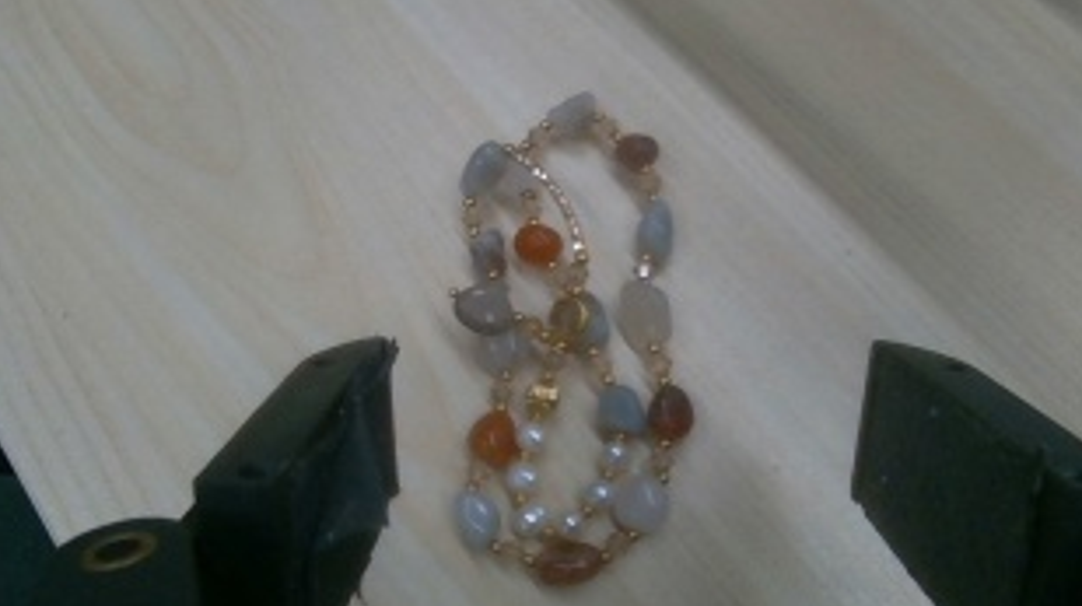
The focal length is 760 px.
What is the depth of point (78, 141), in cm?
15.5
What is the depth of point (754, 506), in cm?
12.9
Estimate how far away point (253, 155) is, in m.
0.153
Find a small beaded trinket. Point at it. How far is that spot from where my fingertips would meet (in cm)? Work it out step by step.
Where the fingertips would meet: at (615, 380), depth ~ 11.2 cm
Small beaded trinket: at (526, 345), depth ~ 13.7 cm
Forward = object depth - fingertip depth = 13.7 - 11.2 = 2.5 cm
Right of the fingertips ~ -1.4 cm
Down from the fingertips ~ -0.5 cm
Total distance = sqrt(forward**2 + right**2 + down**2) = sqrt(2.5**2 + (-1.4)**2 + (-0.5)**2) = 2.9 cm
